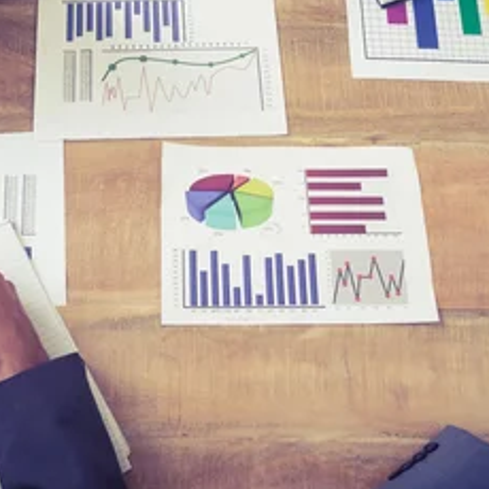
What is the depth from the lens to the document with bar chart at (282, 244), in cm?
93.3
